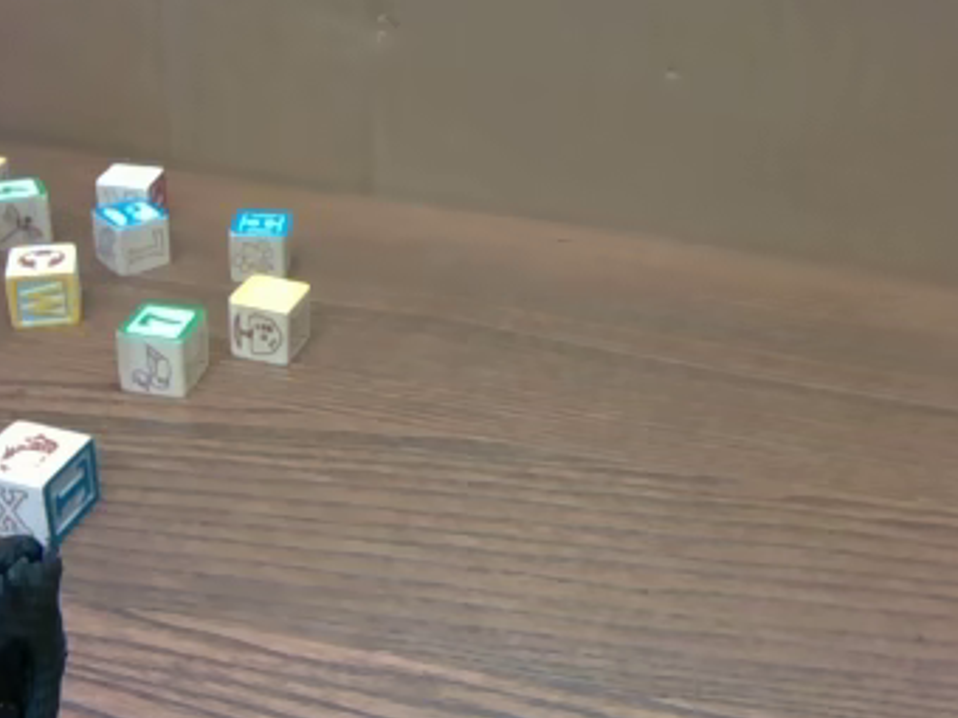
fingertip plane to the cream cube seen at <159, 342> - 10.8in
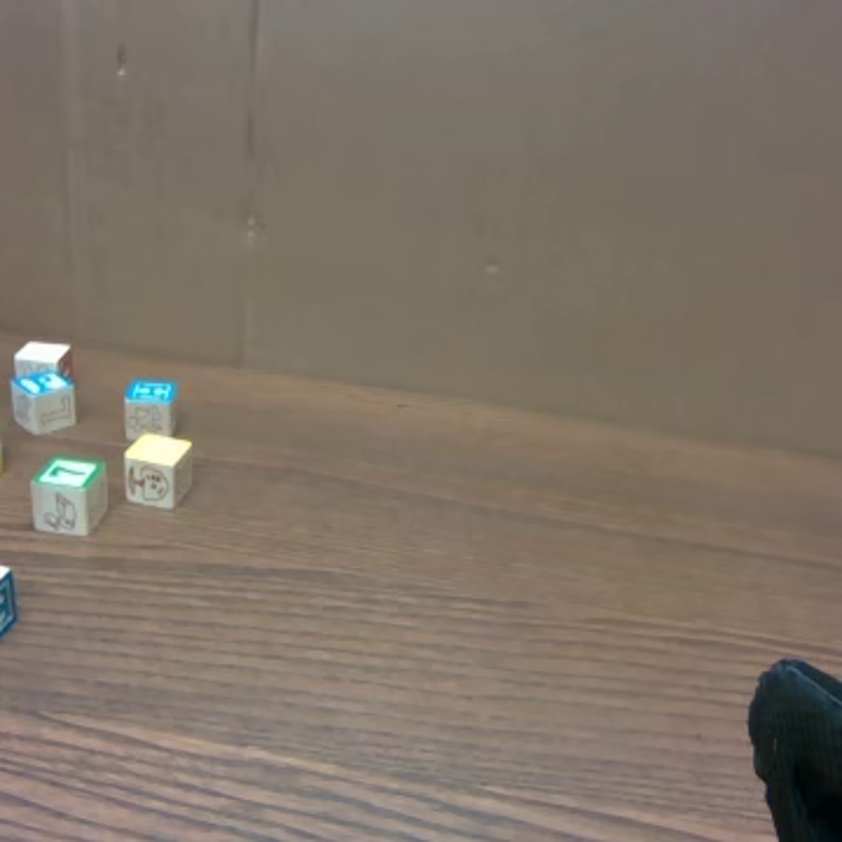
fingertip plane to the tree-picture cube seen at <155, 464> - 12.2in
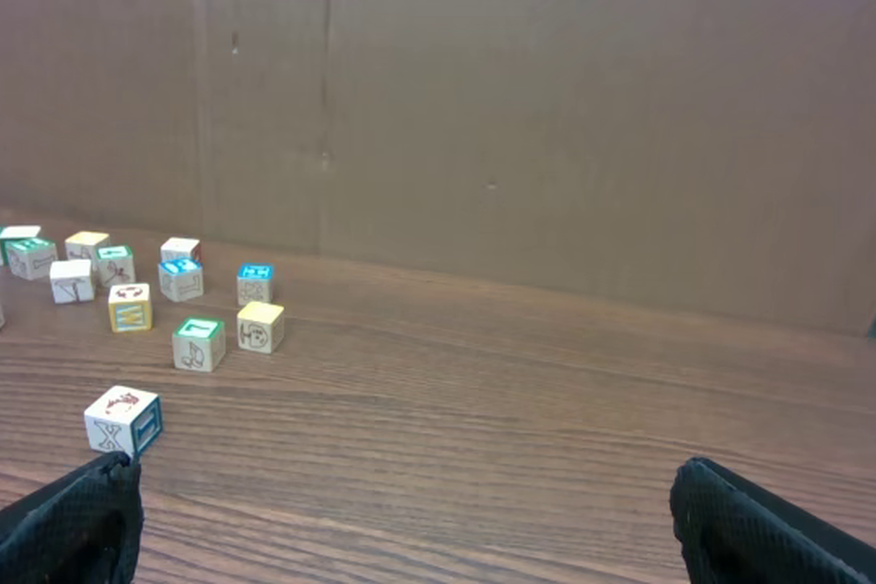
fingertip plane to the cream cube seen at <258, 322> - 12.3in
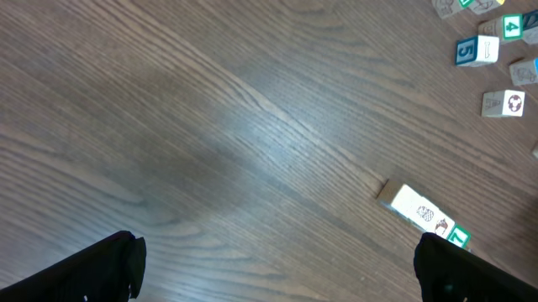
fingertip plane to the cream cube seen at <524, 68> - 11.5in
